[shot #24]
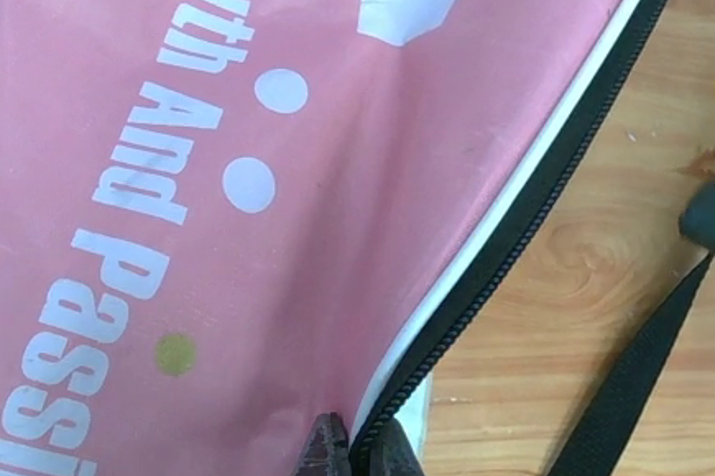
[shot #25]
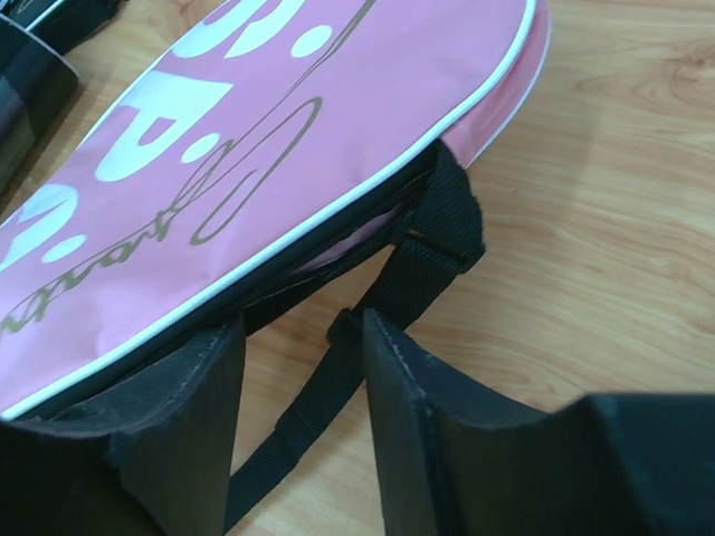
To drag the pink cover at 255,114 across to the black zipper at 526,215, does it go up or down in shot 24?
down
